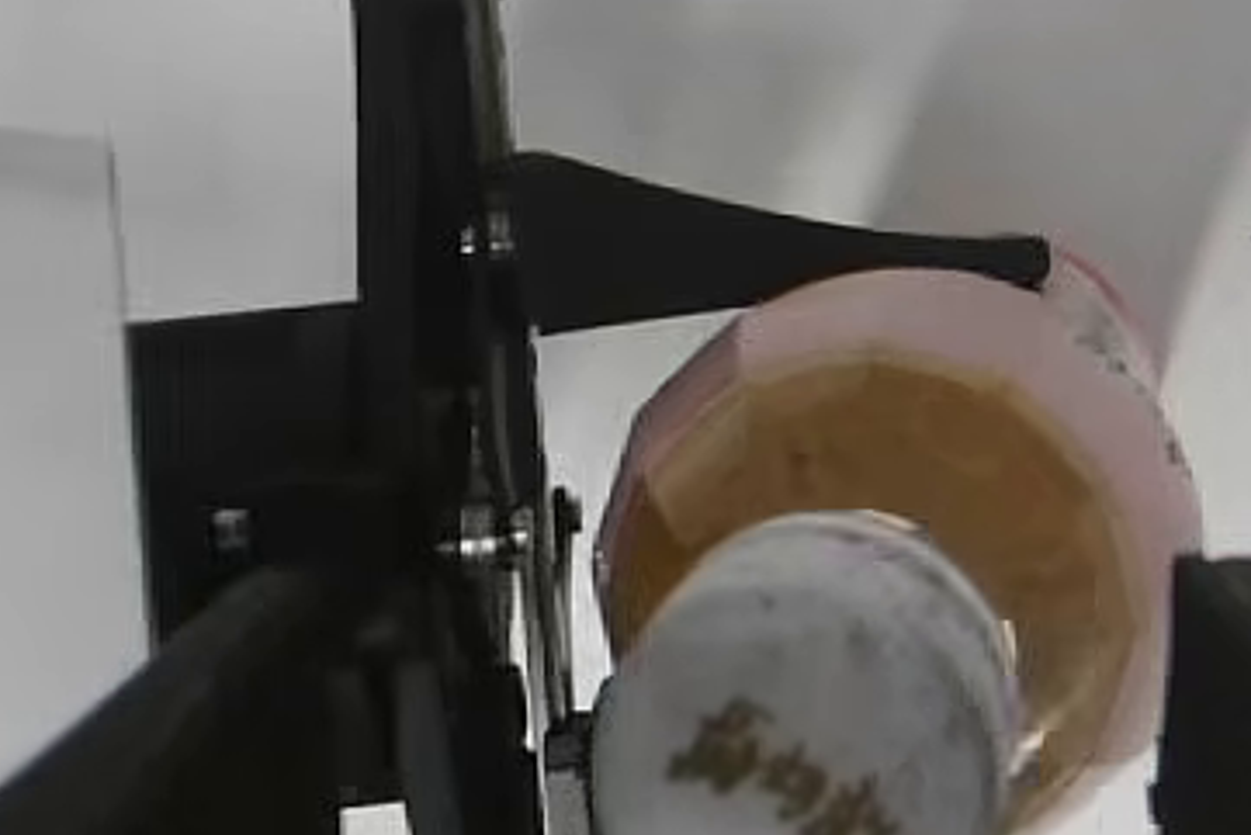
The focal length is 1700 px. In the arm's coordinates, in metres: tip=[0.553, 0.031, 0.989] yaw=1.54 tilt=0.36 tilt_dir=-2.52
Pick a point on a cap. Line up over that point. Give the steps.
Cap: at (812, 750)
Going straight down, the gripper lands at: (754, 691)
Gap right in the image ≈ 0.005 m
Gap up in the image ≈ -0.002 m
Image right, in the arm's axes = (cos(yaw), sin(yaw)) = (cos(1.54), sin(1.54)) = (0.031, 1.000)
Image up, in the arm's axes = (-sin(yaw), cos(yaw)) = (-1.000, 0.031)
Move = gap right * image right + gap up * image up = 0.005 * (0.031, 1.000) + (-0.002) * (-1.000, 0.031) = (0.002, 0.005) m
Goal = tip + move = (0.553, 0.031) + (0.002, 0.005) = (0.555, 0.036) m
Distance to move = sqrt(0.002^2 + 0.005^2) = 0.005 m
Lined up before moving (within 0.02 m)? 0.005 < 0.02, so yes
